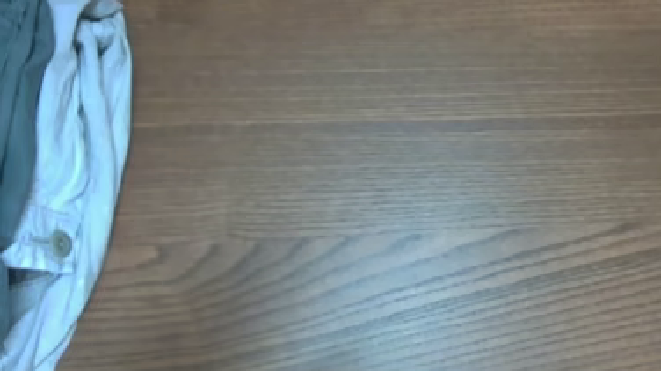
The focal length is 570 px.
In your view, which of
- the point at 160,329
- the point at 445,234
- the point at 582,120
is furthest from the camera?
the point at 582,120

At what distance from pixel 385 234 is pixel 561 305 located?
0.147m

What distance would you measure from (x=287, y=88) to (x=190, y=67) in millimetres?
73

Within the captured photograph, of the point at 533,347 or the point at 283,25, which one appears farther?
the point at 283,25

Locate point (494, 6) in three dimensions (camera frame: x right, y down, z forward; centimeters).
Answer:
(14.3, -15.6, 48.8)

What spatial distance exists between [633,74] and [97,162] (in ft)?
1.425

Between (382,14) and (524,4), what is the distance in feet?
0.423

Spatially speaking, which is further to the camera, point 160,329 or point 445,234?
point 445,234

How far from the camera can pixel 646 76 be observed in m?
0.479

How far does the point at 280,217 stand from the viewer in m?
0.425

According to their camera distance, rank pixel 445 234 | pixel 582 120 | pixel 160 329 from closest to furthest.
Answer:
pixel 160 329, pixel 445 234, pixel 582 120

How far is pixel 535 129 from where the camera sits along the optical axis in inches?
18.01

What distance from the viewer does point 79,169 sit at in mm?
387

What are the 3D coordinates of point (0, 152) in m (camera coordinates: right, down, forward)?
(-0.179, -0.018, 0.345)

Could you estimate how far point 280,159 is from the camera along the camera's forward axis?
1.437 feet

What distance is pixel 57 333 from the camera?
1.230ft

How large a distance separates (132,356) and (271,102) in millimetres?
203

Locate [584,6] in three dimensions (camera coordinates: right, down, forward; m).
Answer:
(0.229, -0.163, 0.495)

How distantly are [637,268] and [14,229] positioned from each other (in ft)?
1.426

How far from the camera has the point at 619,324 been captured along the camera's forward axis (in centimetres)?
41.4

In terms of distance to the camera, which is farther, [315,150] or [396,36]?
[396,36]

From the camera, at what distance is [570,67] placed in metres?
0.476

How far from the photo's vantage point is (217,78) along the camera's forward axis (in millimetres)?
453
